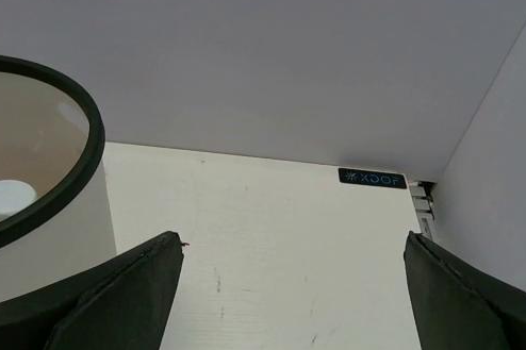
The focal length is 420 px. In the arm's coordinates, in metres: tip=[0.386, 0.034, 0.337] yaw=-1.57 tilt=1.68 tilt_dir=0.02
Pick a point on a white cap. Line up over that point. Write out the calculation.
White cap: at (3, 198)
Spot straight below the gripper: below the picture
Offset right in the picture ≈ -0.168 m
Offset up in the picture ≈ 0.082 m
Picture right, in the arm's axes = (cos(yaw), sin(yaw)) = (cos(-1.57), sin(-1.57)) = (0.001, -1.000)
Picture up, in the arm's axes = (-sin(yaw), cos(yaw)) = (1.000, 0.001)
Move = offset right * picture right + offset up * picture up = -0.168 * (0.001, -1.000) + 0.082 * (1.000, 0.001) = (0.082, 0.168) m
New position = tip + move = (0.386, 0.034) + (0.082, 0.168) = (0.468, 0.202) m
Length of the move = sqrt(0.082^2 + 0.168^2) = 0.187 m
Lined up before the move (within 0.02 m)? 0.187 >= 0.02, so no
